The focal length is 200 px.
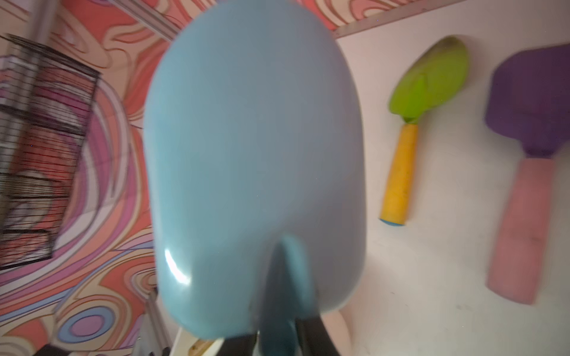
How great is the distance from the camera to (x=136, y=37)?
51.2cm

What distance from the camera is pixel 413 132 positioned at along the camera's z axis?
0.214 metres

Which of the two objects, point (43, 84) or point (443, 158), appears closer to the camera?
point (443, 158)

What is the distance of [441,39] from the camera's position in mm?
236

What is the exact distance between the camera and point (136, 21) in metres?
0.506

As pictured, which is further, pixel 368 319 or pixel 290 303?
pixel 368 319

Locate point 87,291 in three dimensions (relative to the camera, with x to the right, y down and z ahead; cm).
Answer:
(-52.4, 29.6, 55.6)

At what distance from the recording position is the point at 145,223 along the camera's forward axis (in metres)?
0.611

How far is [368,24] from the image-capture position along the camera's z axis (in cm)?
32.5

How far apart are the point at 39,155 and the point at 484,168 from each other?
2.466 ft

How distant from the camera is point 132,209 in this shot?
0.583 m

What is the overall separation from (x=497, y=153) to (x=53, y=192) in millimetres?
771

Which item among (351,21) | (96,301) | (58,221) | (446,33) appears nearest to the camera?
(446,33)

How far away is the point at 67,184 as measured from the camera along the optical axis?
0.475 meters

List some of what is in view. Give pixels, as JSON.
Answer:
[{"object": "blue shovel", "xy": [253, 154]}]

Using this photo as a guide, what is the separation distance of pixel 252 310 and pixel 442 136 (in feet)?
0.833

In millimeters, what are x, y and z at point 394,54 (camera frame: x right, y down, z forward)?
(164, -158, 274)
